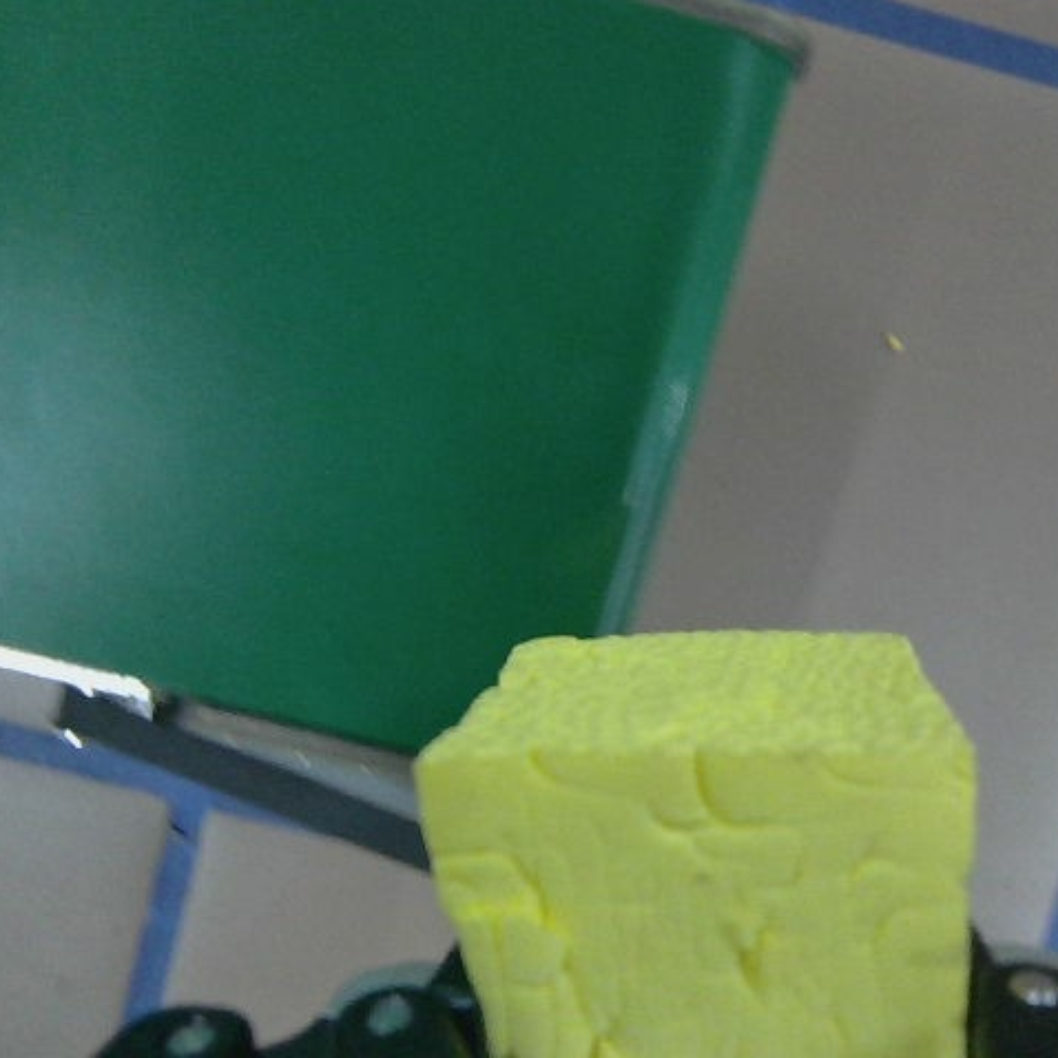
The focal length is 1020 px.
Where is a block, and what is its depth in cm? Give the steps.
Position in the image: (704, 826)
Edges: (428, 844), (974, 844)
Size in the image = 974 - 428 = 546 px
Physical size ≈ 5.6 cm
Depth = focal length * physical size / size in the image = 1020 * 5.6 / 546 = 10.5 cm
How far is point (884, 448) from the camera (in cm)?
26.6
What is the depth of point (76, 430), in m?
0.200
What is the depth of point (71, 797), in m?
0.272
